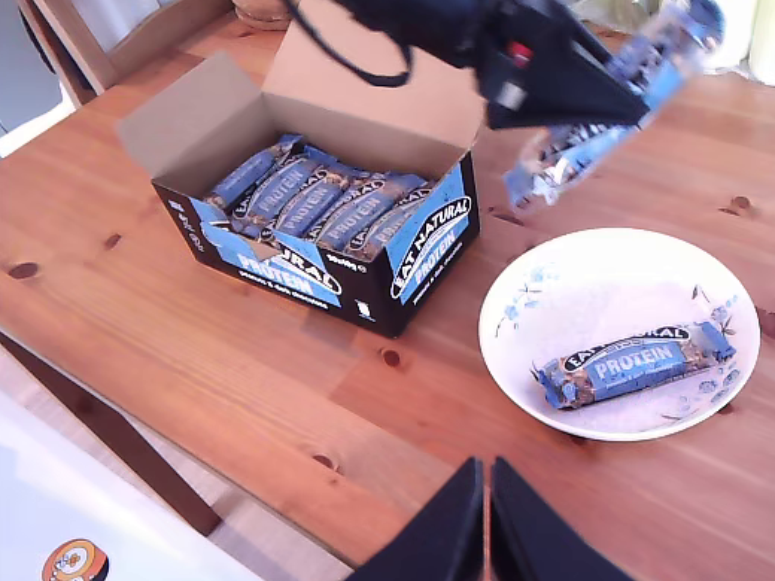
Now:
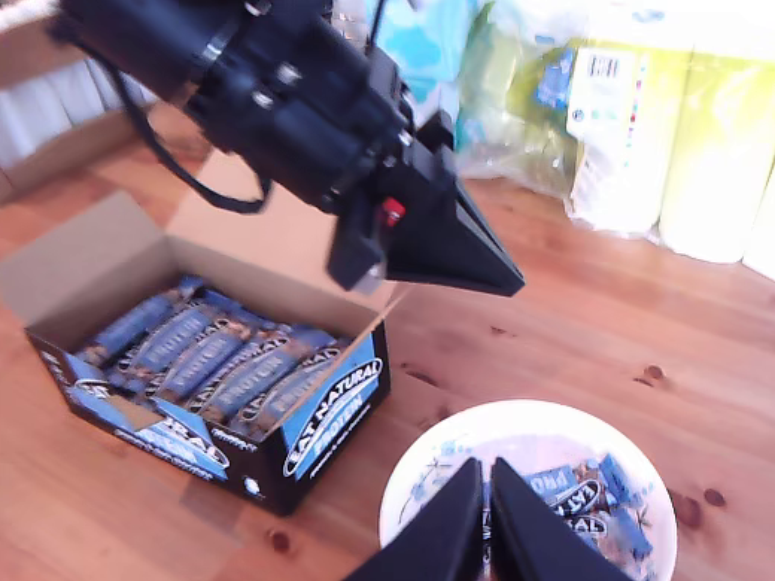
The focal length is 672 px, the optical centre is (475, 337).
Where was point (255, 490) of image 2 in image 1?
[366, 314]
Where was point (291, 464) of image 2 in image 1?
[396, 288]
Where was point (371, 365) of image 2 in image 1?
[462, 202]
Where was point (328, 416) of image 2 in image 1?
[426, 247]
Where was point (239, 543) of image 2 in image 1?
[355, 360]
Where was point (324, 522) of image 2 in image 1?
[427, 341]
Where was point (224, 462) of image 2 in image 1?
[337, 289]
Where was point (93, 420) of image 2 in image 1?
[218, 265]
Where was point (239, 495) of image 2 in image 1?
[352, 321]
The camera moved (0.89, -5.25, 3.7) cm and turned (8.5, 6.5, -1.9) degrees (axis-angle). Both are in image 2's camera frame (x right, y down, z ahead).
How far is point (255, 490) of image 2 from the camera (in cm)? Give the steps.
In image 1: (366, 314)
Lens distortion: small
Without the rotation = (366, 314) rotated by (-8.5, -6.5, 1.9) degrees = (284, 410)
Shift in y = 410 - 490 = -80 px
Pixels from centre = 410 - 337 = 73 px
Depth = (focal length * move down - pixels from centre * move ahead) / shift = (672 * (-5.25) - 73 * 3.7) / (-80) = (-3528 - 270.1) / (-80) = -3798.1 / (-80) = 47.5 cm
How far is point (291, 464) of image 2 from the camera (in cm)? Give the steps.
In image 1: (396, 288)
Lens distortion: small
Without the rotation = (396, 288) rotated by (-8.5, -6.5, 1.9) degrees = (317, 384)
Shift in y = 384 - 464 = -80 px
Pixels from centre = 384 - 337 = 47 px
Depth = (focal length * move down - pixels from centre * move ahead) / shift = (672 * (-5.25) - 47 * 3.7) / (-80) = (-3528 - 173.9) / (-80) = -3701.9 / (-80) = 46.3 cm
